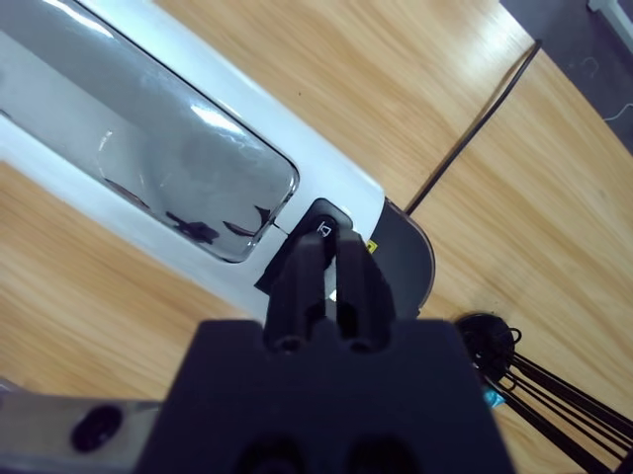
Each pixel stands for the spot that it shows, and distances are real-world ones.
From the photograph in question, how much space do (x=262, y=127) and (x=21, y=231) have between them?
33.9 cm

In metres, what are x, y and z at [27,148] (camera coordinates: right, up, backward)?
(-0.114, 0.039, -0.109)

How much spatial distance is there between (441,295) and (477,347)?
0.278 feet

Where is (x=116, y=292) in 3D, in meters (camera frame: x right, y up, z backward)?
(-0.228, -0.046, -0.319)

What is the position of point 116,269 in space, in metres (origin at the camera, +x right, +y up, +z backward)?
(-0.225, -0.020, -0.316)

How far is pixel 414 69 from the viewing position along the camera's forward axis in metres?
0.341

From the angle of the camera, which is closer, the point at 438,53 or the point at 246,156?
the point at 246,156

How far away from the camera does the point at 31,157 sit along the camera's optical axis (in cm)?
11.1

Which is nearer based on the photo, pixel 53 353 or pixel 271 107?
pixel 271 107

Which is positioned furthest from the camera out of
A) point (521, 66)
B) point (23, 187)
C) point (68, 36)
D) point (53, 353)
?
point (521, 66)

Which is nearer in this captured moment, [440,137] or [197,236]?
[197,236]

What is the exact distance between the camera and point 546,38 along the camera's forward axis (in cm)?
115.5

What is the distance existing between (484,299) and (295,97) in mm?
349

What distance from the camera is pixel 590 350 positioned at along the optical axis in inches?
17.17

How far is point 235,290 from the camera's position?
12.9 centimetres

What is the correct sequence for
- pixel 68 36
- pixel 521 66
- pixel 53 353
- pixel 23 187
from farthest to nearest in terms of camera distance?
1. pixel 521 66
2. pixel 53 353
3. pixel 23 187
4. pixel 68 36

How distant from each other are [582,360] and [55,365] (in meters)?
0.699

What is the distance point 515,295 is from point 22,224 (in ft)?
1.941

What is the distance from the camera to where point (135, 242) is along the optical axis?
12.8 centimetres

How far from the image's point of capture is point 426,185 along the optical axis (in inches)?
14.20

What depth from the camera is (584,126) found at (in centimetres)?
38.3

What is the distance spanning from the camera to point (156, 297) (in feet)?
1.072

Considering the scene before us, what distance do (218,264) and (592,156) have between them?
50.8cm
